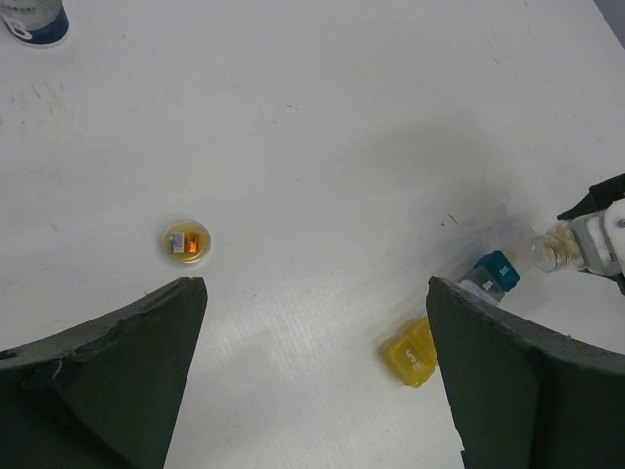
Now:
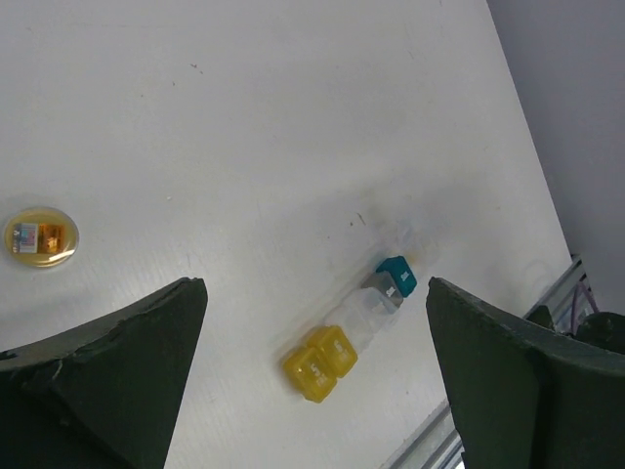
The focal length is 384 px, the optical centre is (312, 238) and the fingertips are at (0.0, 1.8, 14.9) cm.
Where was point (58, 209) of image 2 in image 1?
[197, 221]
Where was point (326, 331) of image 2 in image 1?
[419, 322]
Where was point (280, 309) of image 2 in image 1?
[376, 302]
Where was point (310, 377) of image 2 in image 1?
[406, 363]
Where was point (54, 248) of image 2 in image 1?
[194, 249]
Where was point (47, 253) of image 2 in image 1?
[190, 253]
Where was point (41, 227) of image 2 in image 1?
[186, 234]
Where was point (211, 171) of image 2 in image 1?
[308, 187]
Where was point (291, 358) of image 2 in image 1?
[388, 346]
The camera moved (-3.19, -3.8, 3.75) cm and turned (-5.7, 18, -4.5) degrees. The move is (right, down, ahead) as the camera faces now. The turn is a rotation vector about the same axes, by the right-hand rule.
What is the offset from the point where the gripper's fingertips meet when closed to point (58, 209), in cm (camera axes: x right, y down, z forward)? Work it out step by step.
In image 1: (197, 221)
Lens distortion: small
Corrected for the turn = (197, 221) rotated by (5.7, -18, 4.5) degrees = (48, 160)
Shift in y = 160 − 209 = -49 px
Pixels from centre = 160 − 238 = -78 px
Depth = (focal length × move down − pixels from centre × move ahead) / shift = (384 × (-3.8) − (-78) × 3.75) / (-49) = (-1459.2 − (-292.5)) / (-49) = -1166.7 / (-49) = 23.8 cm
Right of the camera ≈ -16.0 cm
Down from the camera ≈ -1.8 cm
From the fingertips = (right, down, depth) − fingertips = (-16.0, -1.8, 23.8) − (0.0, 1.8, 14.9) = (-16.0, -3.6, 8.9) cm
Between the fingers? no
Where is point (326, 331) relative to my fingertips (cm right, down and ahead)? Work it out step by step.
In image 1: (419, 322)
Lens distortion: small
Corrected for the turn = (419, 322) rotated by (5.7, -18, 4.5) degrees = (290, 283)
Shift in y = 283 − 331 = -48 px
Pixels from centre = 283 − 238 = 45 px
Depth = (focal length × move down − pixels from centre × move ahead) / shift = (384 × (-3.8) − 45 × 3.75) / (-48) = (-1459.2 − 168.75) / (-48) = -1627.95 / (-48) = 33.9 cm
Right of the camera = (x − centre x) × depth / focal length = (326 − 312) × 33.9 / 384 = 1.2 cm
Down from the camera = (y − centre y) × depth / focal length = (331 − 238) × 33.9 / 384 = 8.2 cm
From the fingertips = (right, down, depth) − fingertips = (1.2, 8.2, 33.9) − (0.0, 1.8, 14.9) = (1.2, 6.4, 19.0) cm
Between the fingers? no
